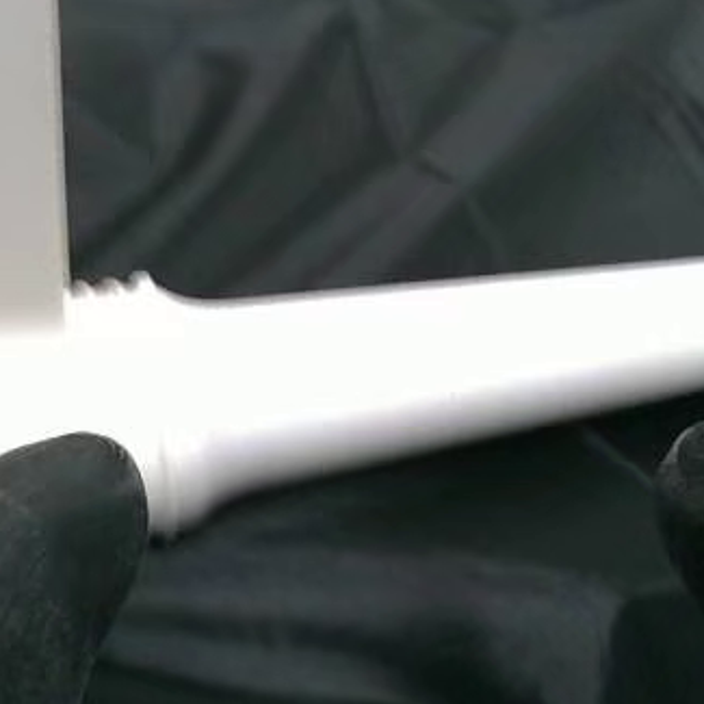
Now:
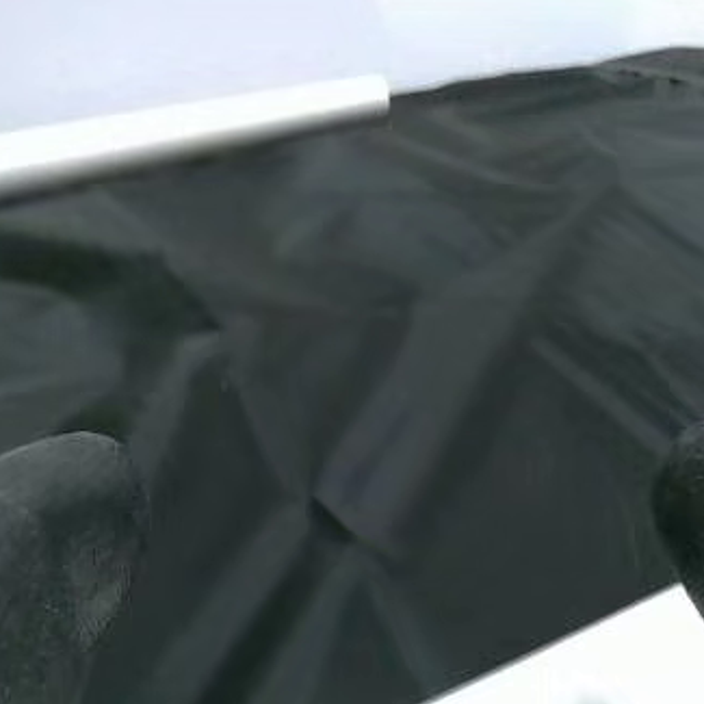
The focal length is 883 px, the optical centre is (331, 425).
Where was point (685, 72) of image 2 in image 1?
out of view
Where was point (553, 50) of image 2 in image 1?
out of view
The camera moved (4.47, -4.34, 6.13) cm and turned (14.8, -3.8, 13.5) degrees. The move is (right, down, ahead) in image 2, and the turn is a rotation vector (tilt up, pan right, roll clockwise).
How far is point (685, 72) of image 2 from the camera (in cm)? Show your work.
Match in image 1: out of view, so can't triangulate
Depth ≈ 80.2 cm
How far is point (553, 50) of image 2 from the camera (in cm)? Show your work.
Match in image 1: out of view, so can't triangulate
Depth ≈ 82.0 cm
